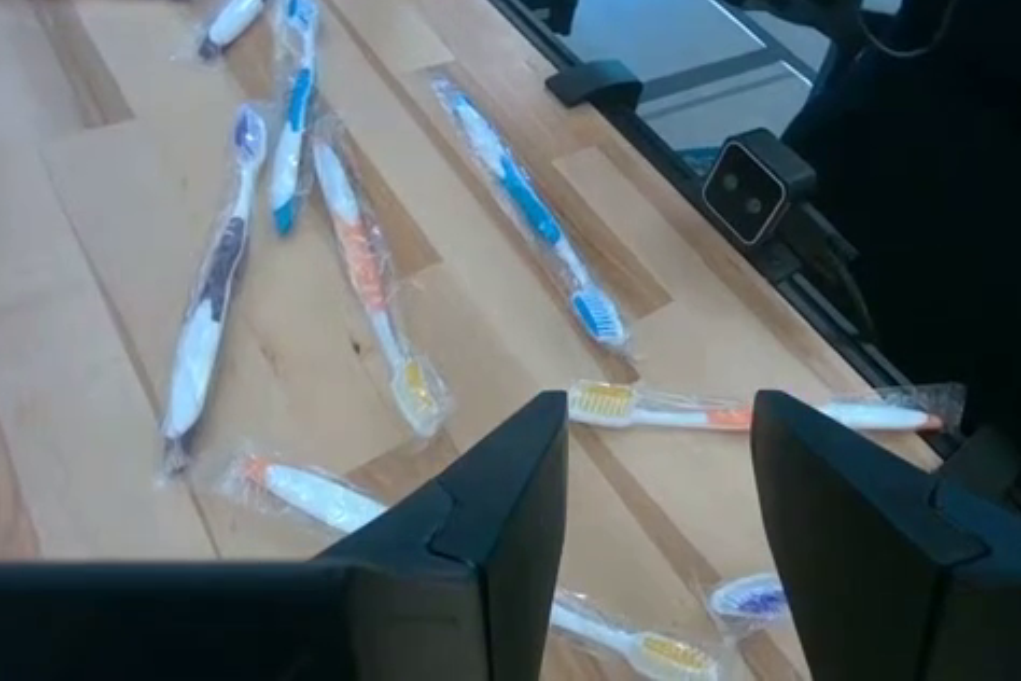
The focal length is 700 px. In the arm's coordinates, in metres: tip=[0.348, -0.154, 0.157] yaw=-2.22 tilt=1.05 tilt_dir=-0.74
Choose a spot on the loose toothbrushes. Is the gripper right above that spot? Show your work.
Loose toothbrushes: at (356, 259)
Going straight down, the gripper lands at: (560, 671)
Gap right in the picture ≈ -0.103 m
Gap up in the picture ≈ 0.163 m
Picture right, in the arm's axes = (cos(yaw), sin(yaw)) = (cos(-2.22), sin(-2.22)) = (-0.605, -0.797)
Picture up, in the arm's axes = (-sin(yaw), cos(yaw)) = (0.797, -0.605)
Move = gap right × picture right + gap up × picture up = -0.103 × (-0.605, -0.797) + 0.163 × (0.797, -0.605) = (0.192, -0.017) m
Goal = tip + move = (0.348, -0.154) + (0.192, -0.017) = (0.540, -0.171) m
Length of the move = √(0.192² + (-0.017)²) = 0.193 m
Lined up (within 0.02 m)? 0.193 ≥ 0.02, so no
